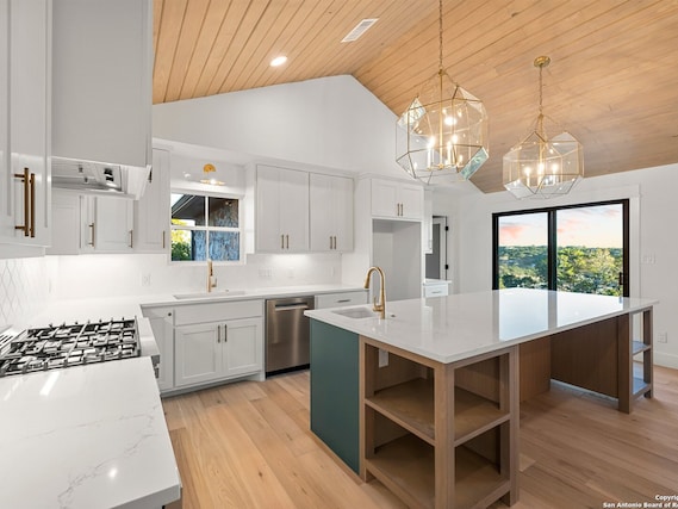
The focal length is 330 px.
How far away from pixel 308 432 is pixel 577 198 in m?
4.64

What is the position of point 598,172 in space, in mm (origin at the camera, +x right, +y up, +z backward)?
(3342, 1061, -4474)

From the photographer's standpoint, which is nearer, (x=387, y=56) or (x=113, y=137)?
(x=113, y=137)

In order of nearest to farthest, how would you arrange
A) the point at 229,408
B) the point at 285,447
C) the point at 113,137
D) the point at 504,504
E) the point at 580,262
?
the point at 113,137, the point at 504,504, the point at 285,447, the point at 229,408, the point at 580,262

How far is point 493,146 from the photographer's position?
179 inches

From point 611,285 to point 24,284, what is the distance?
6.05m

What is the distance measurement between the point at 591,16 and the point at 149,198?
4.02 meters

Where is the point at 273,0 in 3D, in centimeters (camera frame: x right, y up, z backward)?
(-41, 158, -207)

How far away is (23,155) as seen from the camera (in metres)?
0.82

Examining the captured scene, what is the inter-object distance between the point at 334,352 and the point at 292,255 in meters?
2.21

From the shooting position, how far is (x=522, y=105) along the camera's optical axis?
377cm

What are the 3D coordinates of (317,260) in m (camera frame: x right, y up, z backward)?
(-0.29, -0.08, -4.42)

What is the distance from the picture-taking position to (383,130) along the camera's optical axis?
14.7 feet

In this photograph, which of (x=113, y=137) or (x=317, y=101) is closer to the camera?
(x=113, y=137)

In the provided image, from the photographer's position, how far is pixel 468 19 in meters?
3.06

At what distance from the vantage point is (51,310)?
2.35m

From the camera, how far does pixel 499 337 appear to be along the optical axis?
5.71 ft

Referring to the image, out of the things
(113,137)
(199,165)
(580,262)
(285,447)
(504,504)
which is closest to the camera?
(113,137)

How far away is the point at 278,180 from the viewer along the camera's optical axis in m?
3.75

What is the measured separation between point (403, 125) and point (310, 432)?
230 cm

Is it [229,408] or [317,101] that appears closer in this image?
[229,408]

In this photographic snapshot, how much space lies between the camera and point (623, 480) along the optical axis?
6.68 ft

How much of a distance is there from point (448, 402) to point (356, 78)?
4065 mm
